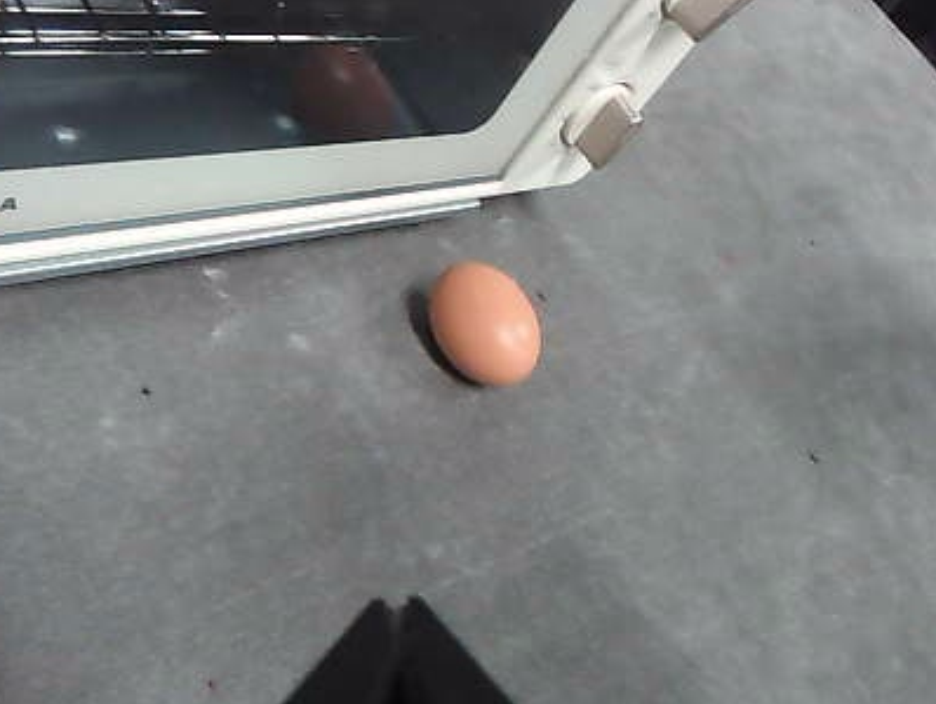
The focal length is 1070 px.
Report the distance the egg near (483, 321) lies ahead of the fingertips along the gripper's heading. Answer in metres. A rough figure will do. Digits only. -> 0.32
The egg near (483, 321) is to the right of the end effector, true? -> yes
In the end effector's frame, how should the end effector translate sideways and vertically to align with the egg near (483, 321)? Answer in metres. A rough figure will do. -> right: 0.03; down: 0.07
